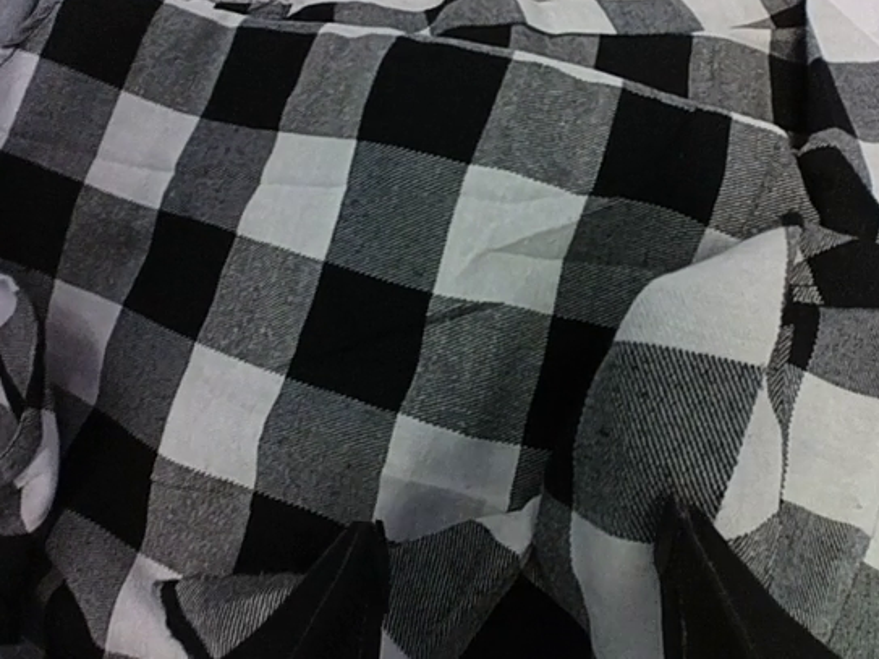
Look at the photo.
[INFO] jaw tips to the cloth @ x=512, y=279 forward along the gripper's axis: 0.083 meters
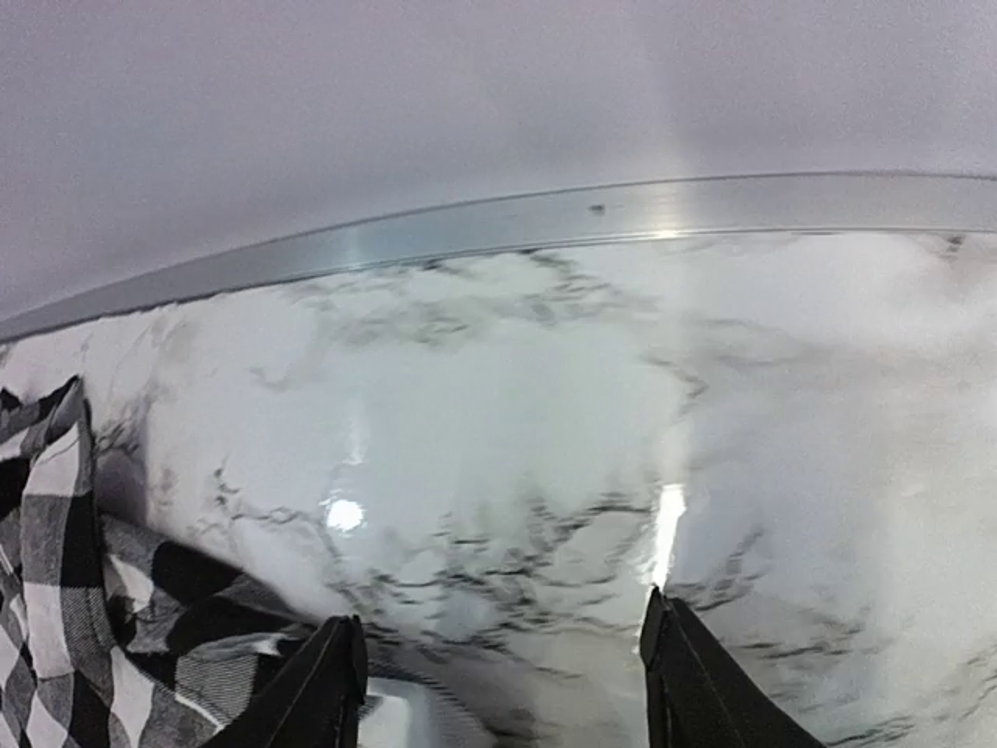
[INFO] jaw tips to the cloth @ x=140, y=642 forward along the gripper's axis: 0.028 meters
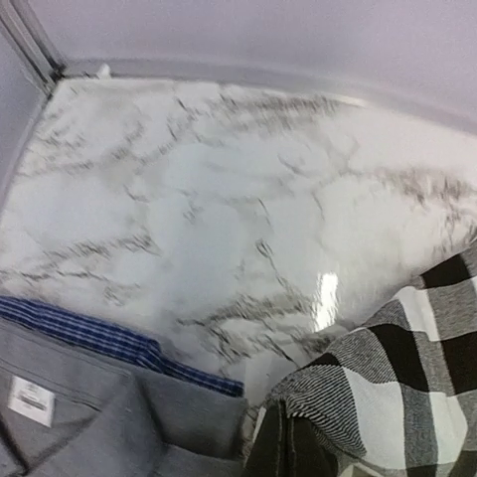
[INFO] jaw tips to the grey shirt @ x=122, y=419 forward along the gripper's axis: 0.036 meters
